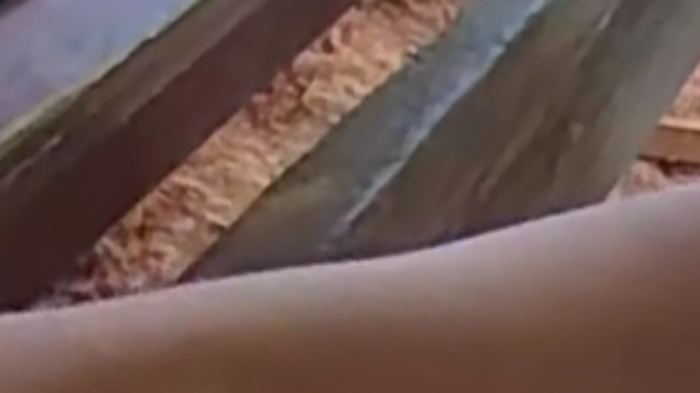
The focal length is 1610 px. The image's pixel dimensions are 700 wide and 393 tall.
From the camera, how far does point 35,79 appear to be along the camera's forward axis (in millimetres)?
433

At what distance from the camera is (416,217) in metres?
0.539

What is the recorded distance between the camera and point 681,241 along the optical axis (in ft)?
1.216

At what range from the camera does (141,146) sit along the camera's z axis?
0.455 metres

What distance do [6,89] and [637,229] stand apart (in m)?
0.171

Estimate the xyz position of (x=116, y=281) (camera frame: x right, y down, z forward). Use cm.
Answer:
(-15.2, 5.5, 105.3)

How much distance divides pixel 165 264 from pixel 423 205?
0.576 metres

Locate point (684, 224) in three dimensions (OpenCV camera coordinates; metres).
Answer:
(0.078, 0.007, 0.376)

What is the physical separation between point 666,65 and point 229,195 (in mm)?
449

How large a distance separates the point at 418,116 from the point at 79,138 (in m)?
0.136

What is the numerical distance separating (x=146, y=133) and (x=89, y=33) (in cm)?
3.3

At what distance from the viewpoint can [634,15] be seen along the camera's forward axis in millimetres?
727

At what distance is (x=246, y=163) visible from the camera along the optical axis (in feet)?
4.022

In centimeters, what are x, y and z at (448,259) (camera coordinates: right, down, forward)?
(2.1, 1.3, 34.0)

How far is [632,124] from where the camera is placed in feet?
2.704

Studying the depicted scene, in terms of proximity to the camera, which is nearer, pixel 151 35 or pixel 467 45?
pixel 151 35

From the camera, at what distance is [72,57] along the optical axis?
446 millimetres

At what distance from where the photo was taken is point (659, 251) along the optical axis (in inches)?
14.40

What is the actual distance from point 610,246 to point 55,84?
0.527 feet
